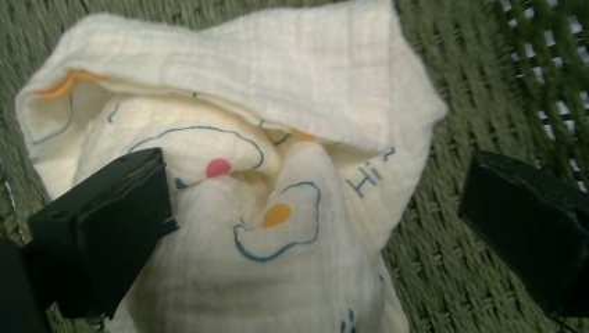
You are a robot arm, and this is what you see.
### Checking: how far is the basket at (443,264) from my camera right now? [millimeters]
Around 140 mm.

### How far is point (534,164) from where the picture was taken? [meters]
Somewhere near 0.145 m.

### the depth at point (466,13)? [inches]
Looks like 5.9 in.

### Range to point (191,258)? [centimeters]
The depth is 8.2 cm.

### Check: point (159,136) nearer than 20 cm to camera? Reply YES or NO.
YES

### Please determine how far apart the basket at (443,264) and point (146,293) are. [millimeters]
About 125 mm, straight-line.

